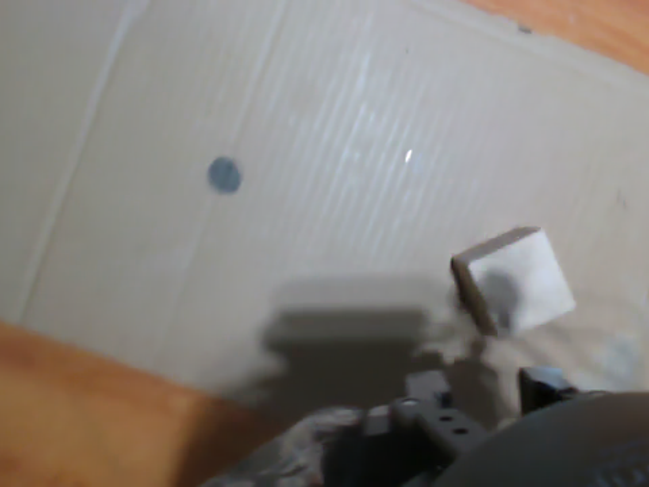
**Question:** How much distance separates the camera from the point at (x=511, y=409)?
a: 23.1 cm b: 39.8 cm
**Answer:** b: 39.8 cm

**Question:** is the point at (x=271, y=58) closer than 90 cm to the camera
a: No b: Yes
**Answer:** b: Yes

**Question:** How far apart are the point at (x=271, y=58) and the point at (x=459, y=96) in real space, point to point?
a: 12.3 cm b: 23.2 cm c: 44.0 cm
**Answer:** a: 12.3 cm

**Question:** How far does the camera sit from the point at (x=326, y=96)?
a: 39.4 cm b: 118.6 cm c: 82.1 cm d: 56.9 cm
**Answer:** a: 39.4 cm

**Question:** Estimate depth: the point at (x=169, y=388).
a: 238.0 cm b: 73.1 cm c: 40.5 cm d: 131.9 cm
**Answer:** c: 40.5 cm

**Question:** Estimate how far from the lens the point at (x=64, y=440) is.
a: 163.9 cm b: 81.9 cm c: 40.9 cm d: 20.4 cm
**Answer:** c: 40.9 cm

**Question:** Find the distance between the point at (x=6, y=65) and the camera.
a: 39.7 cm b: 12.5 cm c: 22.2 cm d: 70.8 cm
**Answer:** a: 39.7 cm

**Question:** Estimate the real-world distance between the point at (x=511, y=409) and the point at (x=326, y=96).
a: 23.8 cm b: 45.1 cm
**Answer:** a: 23.8 cm

